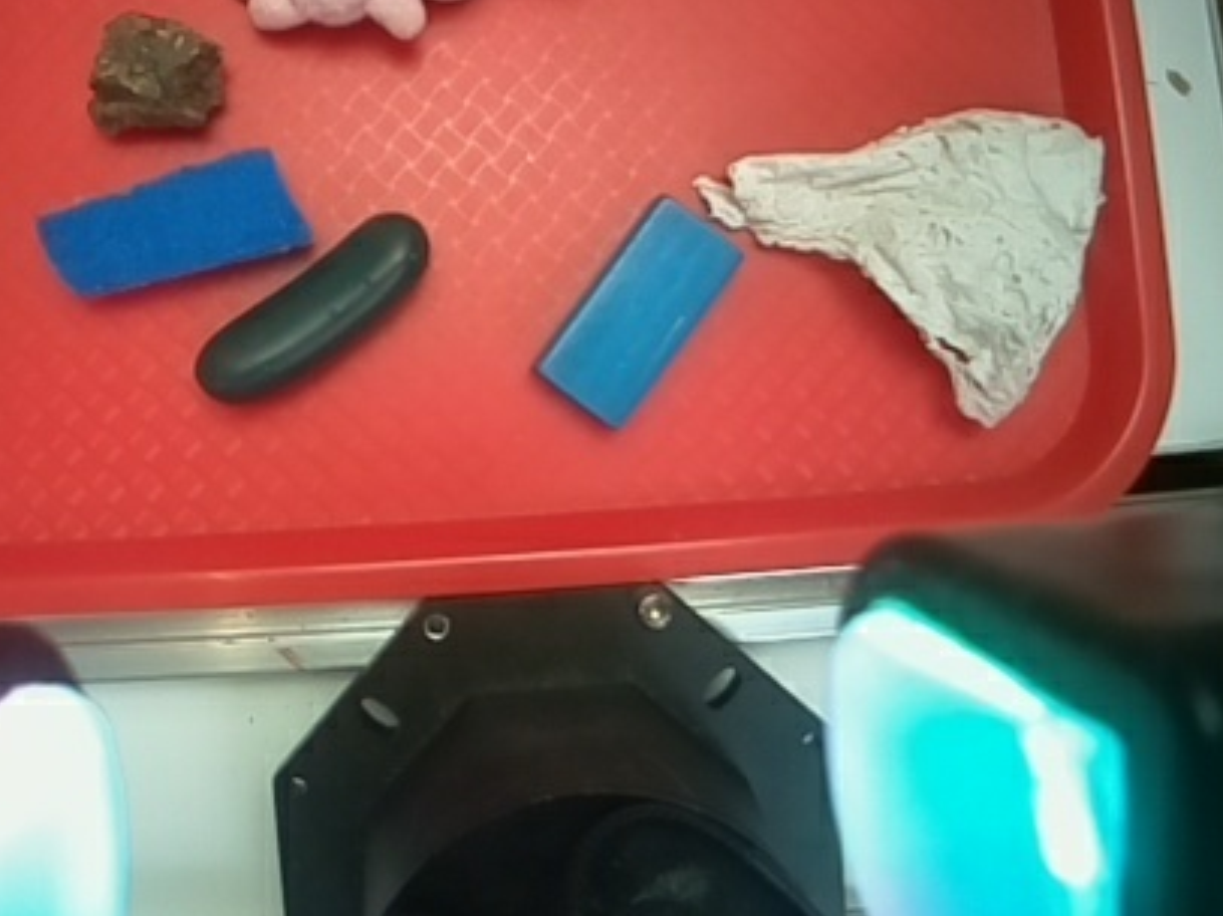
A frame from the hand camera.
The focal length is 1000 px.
Query: How wide does the block near (637, 311) measure? [centimeters] Round it.
Result: 3 centimeters
Query: What would a ruler say the block near (637, 311) is, lengthwise?
A: 2 centimeters
B: 4 centimeters
C: 6 centimeters
Result: C
Query: Depth estimate for the block near (637, 311), please.
A: 27 centimeters
B: 17 centimeters
Result: A
